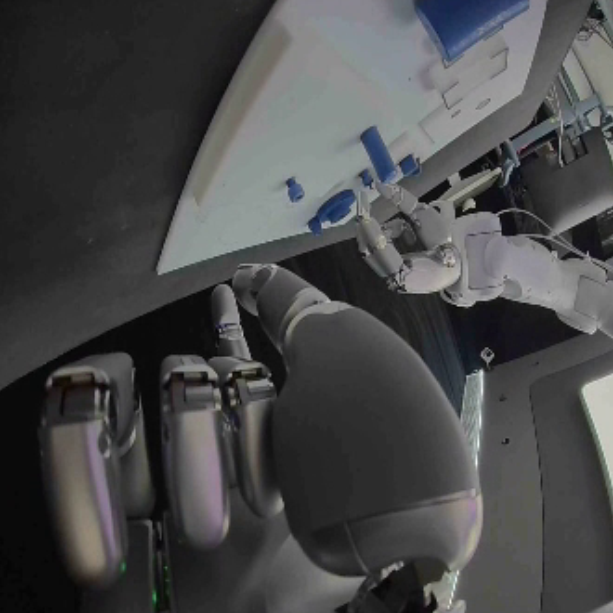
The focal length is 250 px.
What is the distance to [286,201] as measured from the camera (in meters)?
0.25

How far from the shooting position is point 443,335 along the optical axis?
8.163 ft

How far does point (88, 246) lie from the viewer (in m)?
0.12

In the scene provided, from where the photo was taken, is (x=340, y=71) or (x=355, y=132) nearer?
(x=340, y=71)

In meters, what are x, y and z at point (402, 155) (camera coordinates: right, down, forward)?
(0.122, -0.155, 0.287)

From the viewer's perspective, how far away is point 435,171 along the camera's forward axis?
0.51 m

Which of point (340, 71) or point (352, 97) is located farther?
point (352, 97)

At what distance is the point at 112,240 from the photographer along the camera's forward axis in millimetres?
139

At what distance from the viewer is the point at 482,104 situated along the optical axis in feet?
0.77

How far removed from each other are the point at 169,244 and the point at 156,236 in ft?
0.04

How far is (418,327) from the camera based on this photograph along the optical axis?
192.6 cm

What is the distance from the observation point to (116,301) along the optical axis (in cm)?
20.9

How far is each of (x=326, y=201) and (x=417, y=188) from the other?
0.37 m

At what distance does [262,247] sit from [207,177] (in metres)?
0.24

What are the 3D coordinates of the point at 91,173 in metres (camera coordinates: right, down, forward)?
(-0.103, -0.055, 0.089)

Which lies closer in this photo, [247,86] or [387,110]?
[247,86]

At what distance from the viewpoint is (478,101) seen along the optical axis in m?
0.22

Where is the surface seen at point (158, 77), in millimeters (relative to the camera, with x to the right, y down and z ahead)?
(-58, -77, 76)

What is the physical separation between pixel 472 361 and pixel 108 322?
383.5 centimetres

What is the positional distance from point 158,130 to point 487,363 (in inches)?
155.52

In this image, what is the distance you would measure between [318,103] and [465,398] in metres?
3.53

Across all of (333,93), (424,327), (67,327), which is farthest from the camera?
(424,327)

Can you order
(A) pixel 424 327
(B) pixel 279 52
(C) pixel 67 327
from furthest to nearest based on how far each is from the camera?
(A) pixel 424 327, (C) pixel 67 327, (B) pixel 279 52
